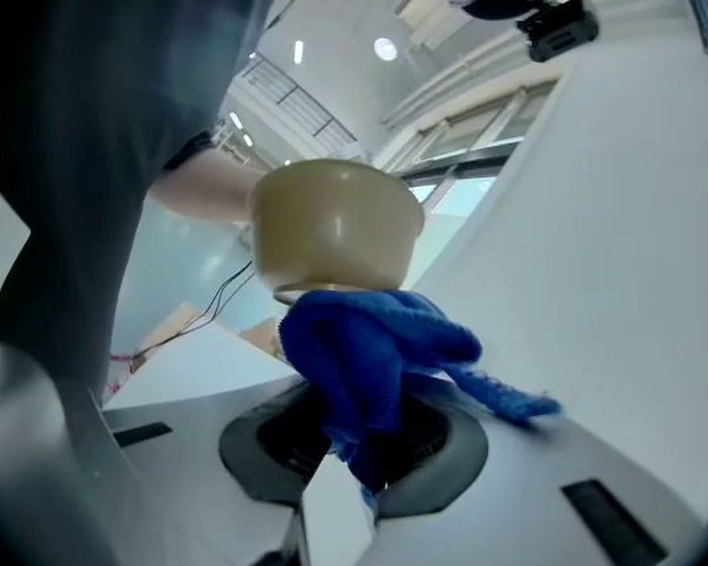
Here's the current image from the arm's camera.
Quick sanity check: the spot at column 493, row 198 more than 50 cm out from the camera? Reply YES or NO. YES
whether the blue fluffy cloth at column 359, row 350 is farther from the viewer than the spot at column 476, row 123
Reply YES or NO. NO
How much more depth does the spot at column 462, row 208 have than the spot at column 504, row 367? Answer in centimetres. 99.9 cm
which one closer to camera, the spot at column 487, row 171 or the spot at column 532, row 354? the spot at column 532, row 354
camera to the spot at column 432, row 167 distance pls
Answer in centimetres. 193.2 cm
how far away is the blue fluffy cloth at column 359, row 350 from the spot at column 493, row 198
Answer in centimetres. 94.1 cm
